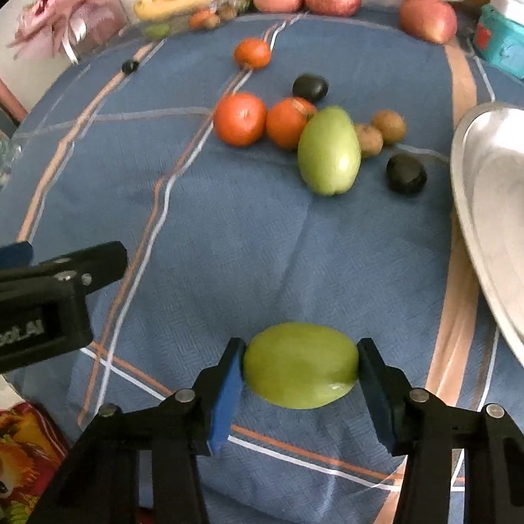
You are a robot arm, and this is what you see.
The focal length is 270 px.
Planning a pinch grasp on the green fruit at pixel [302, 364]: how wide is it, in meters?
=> 0.047 m
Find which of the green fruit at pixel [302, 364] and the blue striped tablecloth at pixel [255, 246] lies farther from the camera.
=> the blue striped tablecloth
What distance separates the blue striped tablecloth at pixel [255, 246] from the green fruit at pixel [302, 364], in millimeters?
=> 83 mm
